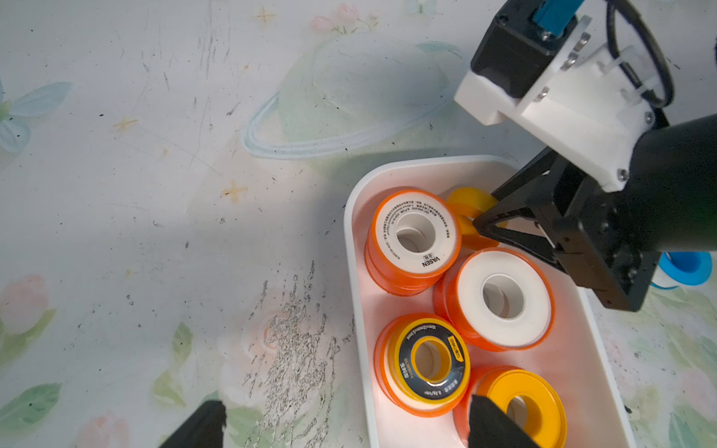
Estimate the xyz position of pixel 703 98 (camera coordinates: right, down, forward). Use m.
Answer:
(0.425, -0.145, 0.397)

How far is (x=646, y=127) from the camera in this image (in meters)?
0.161

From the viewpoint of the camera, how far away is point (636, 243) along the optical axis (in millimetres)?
161

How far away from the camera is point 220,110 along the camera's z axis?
12.68 inches

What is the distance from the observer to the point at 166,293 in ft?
0.848

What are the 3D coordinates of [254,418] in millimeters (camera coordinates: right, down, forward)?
(-83, 145, 235)

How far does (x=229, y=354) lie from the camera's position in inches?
9.76

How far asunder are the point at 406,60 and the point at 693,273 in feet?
1.128

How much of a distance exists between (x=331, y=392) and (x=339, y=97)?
0.280 m

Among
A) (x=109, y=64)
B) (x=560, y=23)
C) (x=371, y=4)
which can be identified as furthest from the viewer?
(x=371, y=4)

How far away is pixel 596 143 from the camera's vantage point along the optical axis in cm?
15.4

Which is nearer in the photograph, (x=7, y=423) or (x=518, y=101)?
(x=518, y=101)

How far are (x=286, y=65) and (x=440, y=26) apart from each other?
7.97 inches

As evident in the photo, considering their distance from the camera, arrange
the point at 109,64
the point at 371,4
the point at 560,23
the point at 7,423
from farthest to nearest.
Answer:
the point at 371,4, the point at 109,64, the point at 7,423, the point at 560,23

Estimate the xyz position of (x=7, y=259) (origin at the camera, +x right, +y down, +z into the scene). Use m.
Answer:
(-0.315, 0.029, 0.255)

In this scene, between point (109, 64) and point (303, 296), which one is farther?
point (109, 64)

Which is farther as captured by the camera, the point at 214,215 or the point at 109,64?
the point at 109,64

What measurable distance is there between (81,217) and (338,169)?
0.811ft

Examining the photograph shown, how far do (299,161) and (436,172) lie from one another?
0.138m

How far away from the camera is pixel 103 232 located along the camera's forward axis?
270 mm

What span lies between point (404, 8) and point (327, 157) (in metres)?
0.231

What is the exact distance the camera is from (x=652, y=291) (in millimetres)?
304

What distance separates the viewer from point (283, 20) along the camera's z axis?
1.218 feet
